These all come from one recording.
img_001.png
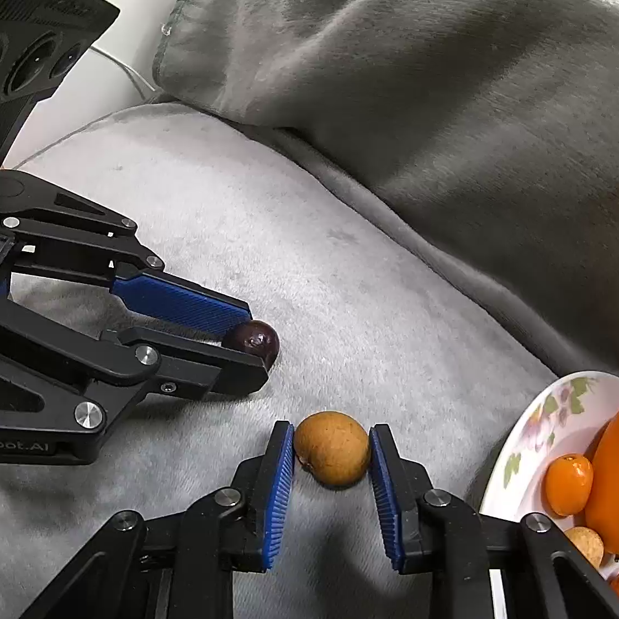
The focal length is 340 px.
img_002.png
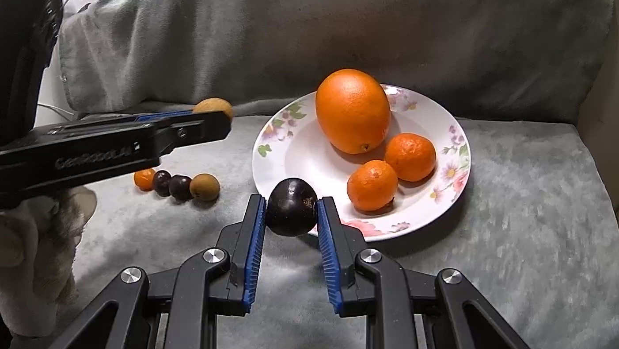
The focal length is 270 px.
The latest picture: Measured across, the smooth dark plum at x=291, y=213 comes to 0.9 inches.
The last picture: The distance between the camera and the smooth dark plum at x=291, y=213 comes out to 4.4 inches.
